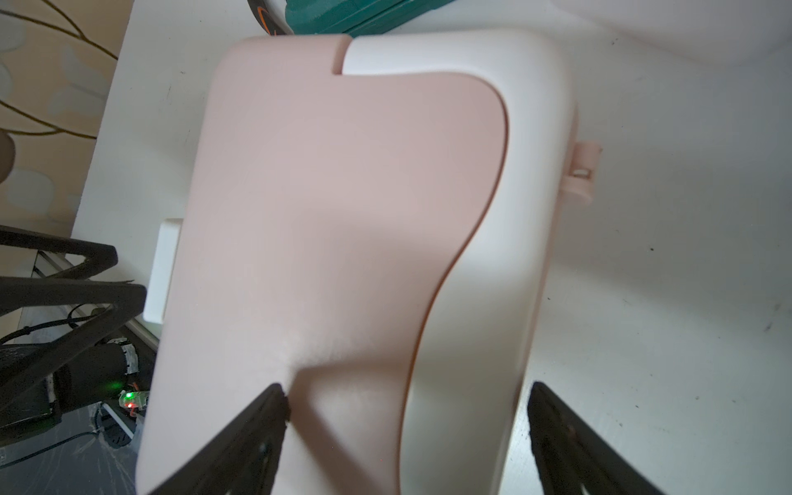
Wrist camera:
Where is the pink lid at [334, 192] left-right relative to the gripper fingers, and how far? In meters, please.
left: 0.024 m
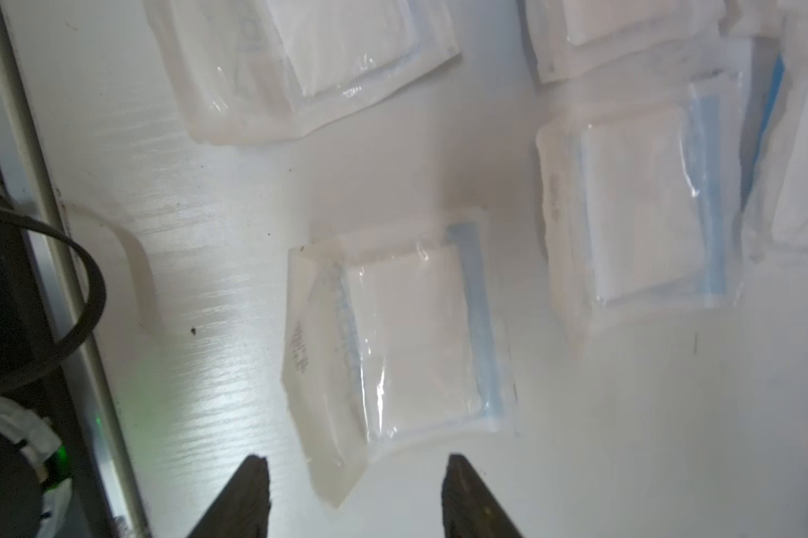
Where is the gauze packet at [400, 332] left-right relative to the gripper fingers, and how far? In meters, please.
right: 0.020 m
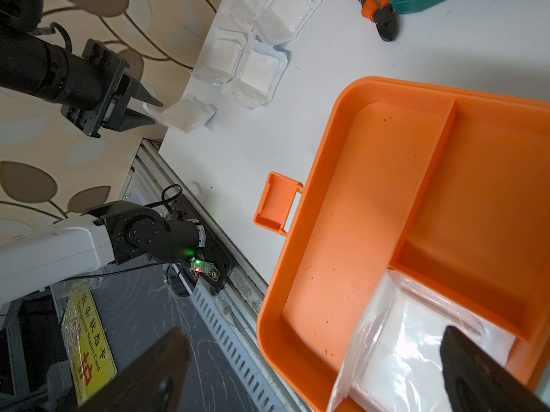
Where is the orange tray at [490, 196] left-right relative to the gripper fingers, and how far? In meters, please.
right: 0.111 m
